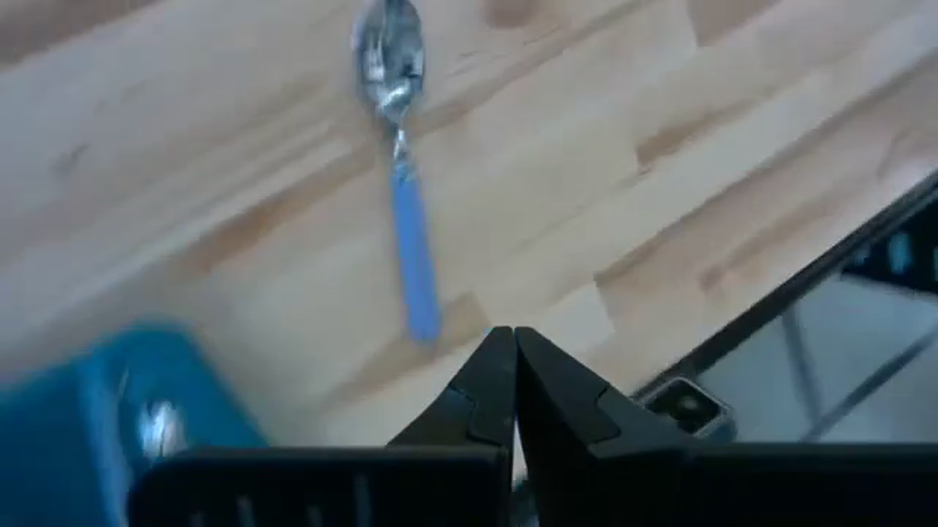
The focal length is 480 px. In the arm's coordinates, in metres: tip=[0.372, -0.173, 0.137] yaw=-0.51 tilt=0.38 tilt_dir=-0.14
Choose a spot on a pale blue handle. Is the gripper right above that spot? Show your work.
Pale blue handle: pixel (418, 277)
Where the gripper would land: (392, 247)
Error right in the picture ≈ 0.014 m
Error up in the picture ≈ -0.016 m
Picture right, in the arm's axes = (cos(yaw), sin(yaw)) = (cos(-0.51), sin(-0.51)) = (0.873, -0.488)
Picture up, in the arm's axes = (-sin(yaw), cos(yaw)) = (0.488, 0.873)
Move = error right · picture right + error up · picture up = 0.014 · (0.873, -0.488) + (-0.016) · (0.488, 0.873) = (0.004, -0.021) m
New position = tip + move = (0.372, -0.173) + (0.004, -0.021) = (0.376, -0.194) m
Length of the move = √(0.004² + (-0.021)²) = 0.021 m
Lined up (within 0.02 m)? 0.021 ≥ 0.02, so no
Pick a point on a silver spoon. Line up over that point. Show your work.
Silver spoon: pixel (389, 41)
Where the gripper would land: (392, 247)
Error right in the picture ≈ 0.002 m
Error up in the picture ≈ 0.099 m
Picture right, in the arm's axes = (cos(yaw), sin(yaw)) = (cos(-0.51), sin(-0.51)) = (0.873, -0.488)
Picture up, in the arm's axes = (-sin(yaw), cos(yaw)) = (0.488, 0.873)
Move = error right · picture right + error up · picture up = 0.002 · (0.873, -0.488) + 0.099 · (0.488, 0.873) = (0.050, 0.085) m
New position = tip + move = (0.372, -0.173) + (0.050, 0.085) = (0.422, -0.088) m
Length of the move = √(0.050² + 0.085²) = 0.099 m
Lined up already (within 0.02 m)? 0.099 ≥ 0.02, so no
